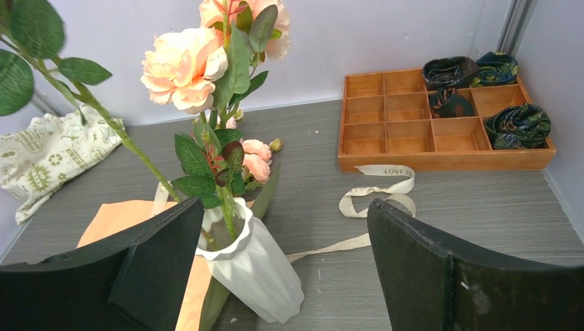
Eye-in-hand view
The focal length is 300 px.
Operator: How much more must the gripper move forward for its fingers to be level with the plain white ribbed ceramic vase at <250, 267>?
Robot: Around 3.6 cm to go.
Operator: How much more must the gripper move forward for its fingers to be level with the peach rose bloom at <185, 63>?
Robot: Around 11.3 cm to go.
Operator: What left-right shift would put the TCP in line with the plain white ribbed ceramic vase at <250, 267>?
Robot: About 3.6 cm to the left, I think.
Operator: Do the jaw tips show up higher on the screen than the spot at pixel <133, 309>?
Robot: Yes.
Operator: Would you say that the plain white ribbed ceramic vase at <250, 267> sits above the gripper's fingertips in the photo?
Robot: No.
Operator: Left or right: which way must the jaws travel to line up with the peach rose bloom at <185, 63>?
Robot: Left for the peach rose bloom at <185, 63>.
